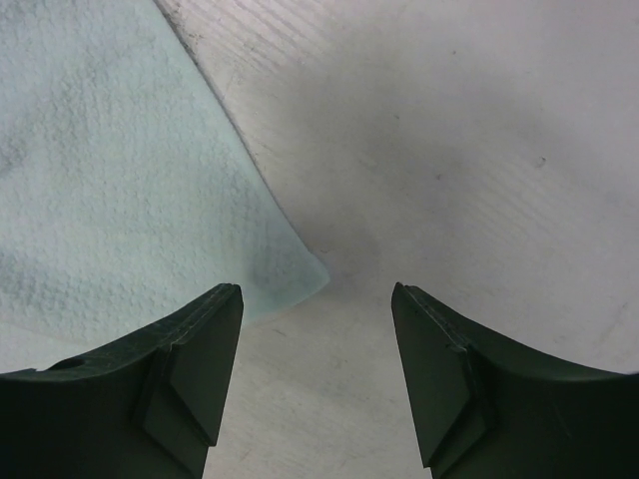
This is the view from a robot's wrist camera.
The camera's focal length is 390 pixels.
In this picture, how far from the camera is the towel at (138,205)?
15.7 cm

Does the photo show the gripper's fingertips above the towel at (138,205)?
no

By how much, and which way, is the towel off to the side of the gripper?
left: 6.9 cm

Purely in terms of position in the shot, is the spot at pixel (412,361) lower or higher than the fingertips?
lower

